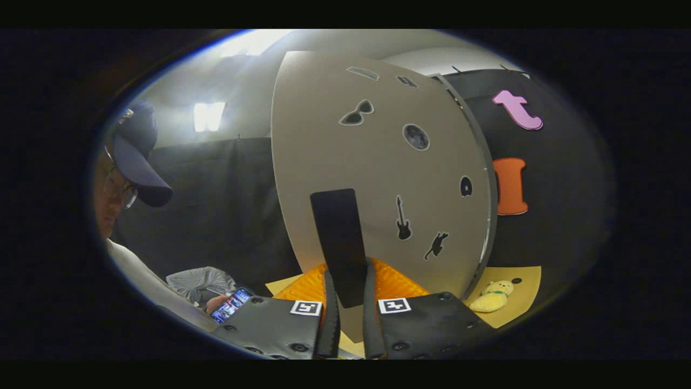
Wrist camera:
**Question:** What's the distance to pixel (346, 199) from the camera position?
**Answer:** 0.102 meters

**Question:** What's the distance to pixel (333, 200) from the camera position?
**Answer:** 0.101 meters

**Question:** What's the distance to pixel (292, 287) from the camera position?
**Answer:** 0.081 meters

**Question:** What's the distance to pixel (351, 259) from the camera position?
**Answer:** 0.103 meters

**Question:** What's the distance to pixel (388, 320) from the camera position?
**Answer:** 0.049 meters

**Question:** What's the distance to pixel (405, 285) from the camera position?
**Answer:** 0.080 meters

